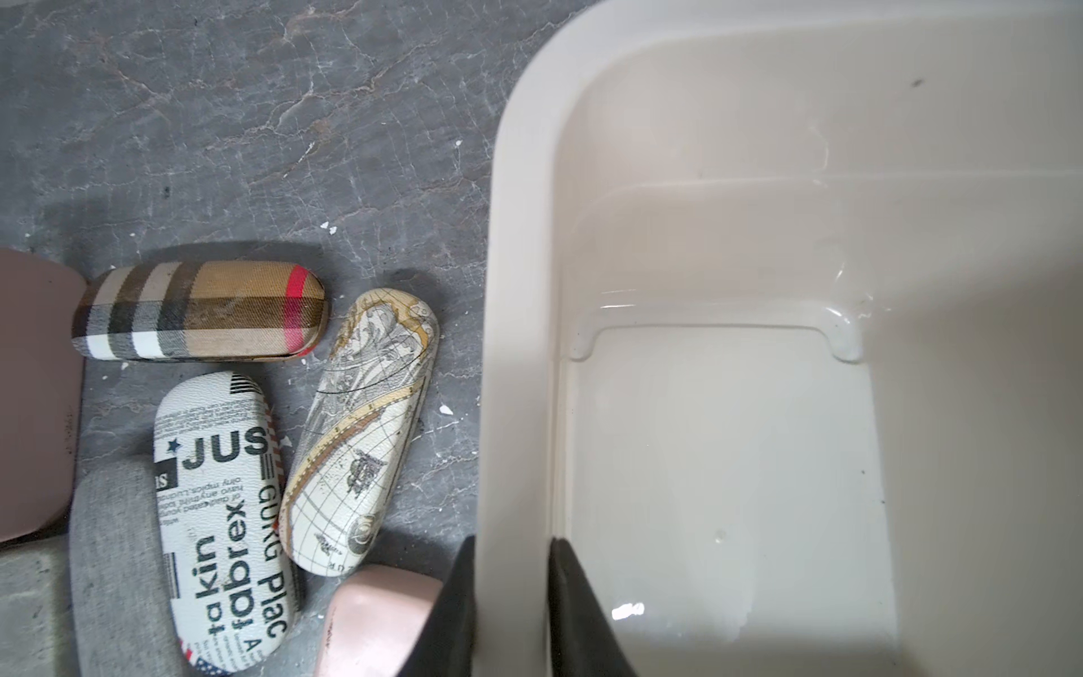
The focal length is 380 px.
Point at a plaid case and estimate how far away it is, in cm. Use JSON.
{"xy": [220, 311], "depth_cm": 22.6}
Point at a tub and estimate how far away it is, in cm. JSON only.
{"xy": [784, 372], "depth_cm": 21.4}
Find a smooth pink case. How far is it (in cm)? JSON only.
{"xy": [381, 602], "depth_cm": 20.5}
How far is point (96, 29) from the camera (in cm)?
30.5
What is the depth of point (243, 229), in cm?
27.2
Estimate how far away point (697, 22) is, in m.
0.077
